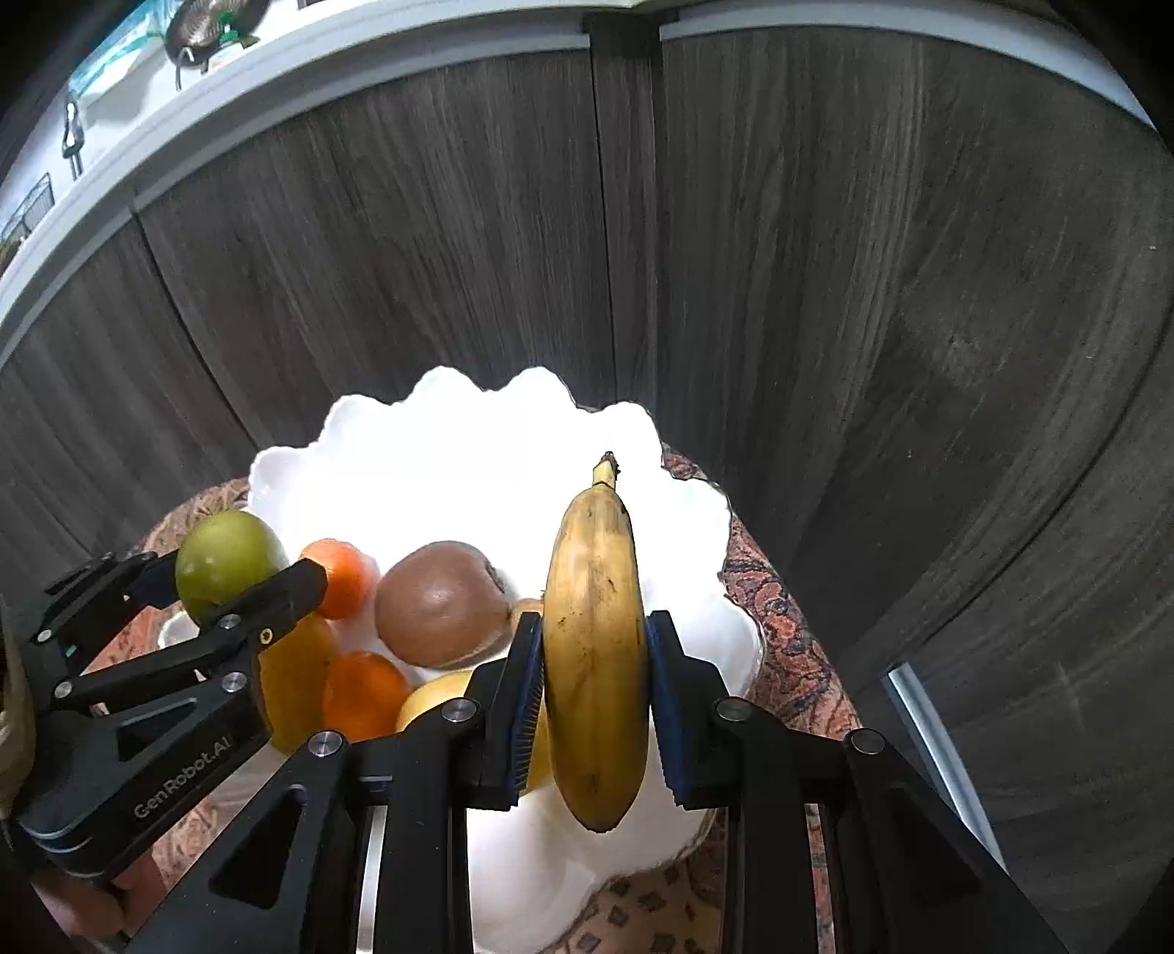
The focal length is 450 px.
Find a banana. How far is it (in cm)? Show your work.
Pixel: (593, 610)
Edges: (543, 644), (644, 640)
Span in pixels = √((644 - 543)² + (644 - 640)²) = 101 px
Actual span ≈ 2.4 cm
Depth = focal length × actual span / span in pixels = 450 × 2.4 / 101 = 10.7 cm
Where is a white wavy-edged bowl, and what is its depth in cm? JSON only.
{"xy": [454, 461], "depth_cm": 25.2}
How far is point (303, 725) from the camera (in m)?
0.16
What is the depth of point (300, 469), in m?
0.23
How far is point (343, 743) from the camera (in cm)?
6.4
